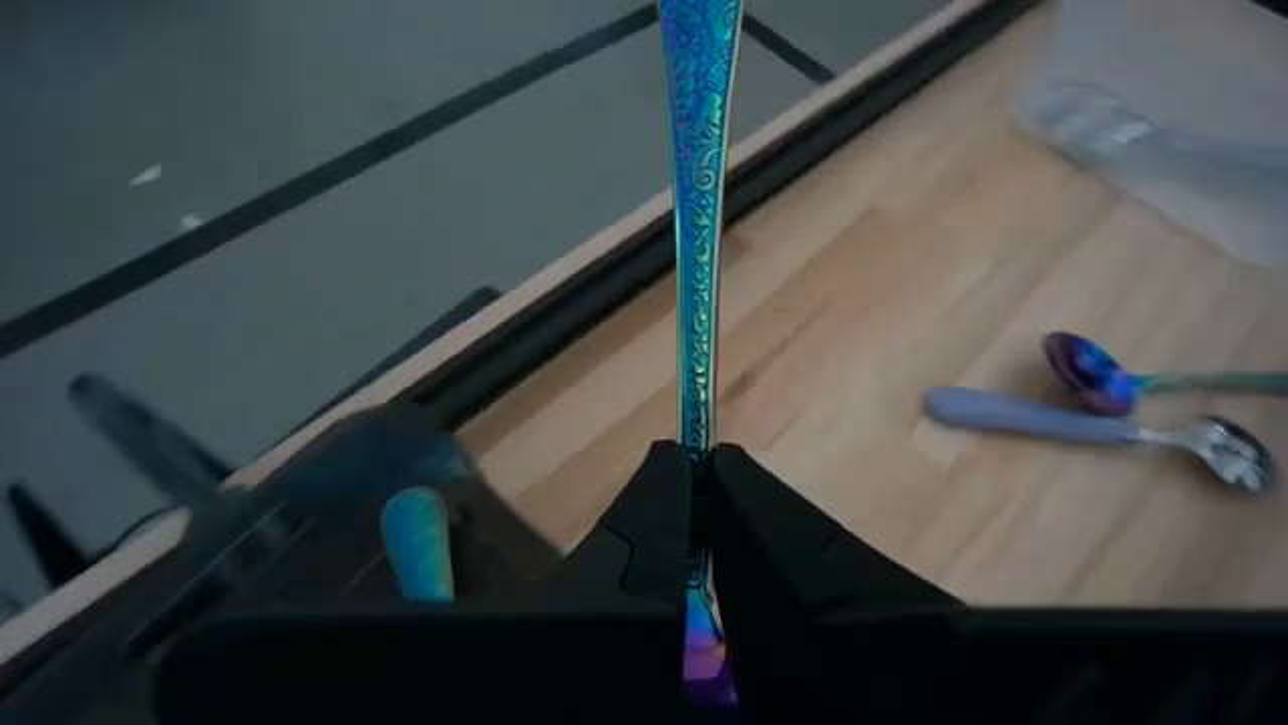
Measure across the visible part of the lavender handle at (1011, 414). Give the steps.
Physical size ≈ 10.0 cm
Endpoints: (924, 402), (1137, 432)
Apparent size = √((1137 − 924)² + (432 − 402)²) = 215 px
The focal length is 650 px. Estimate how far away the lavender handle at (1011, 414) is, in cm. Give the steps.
Distance from the camera = focal length × physical size / apparent size = 650 × 10.0 / 215 = 30.2 cm
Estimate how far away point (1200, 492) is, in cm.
29.2
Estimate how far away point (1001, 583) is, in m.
0.26
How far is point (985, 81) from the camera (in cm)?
42.3
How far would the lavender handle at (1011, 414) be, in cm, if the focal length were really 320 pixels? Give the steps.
Distance from the camera = focal length × physical size / apparent size = 320 × 10.0 / 215 = 14.9 cm
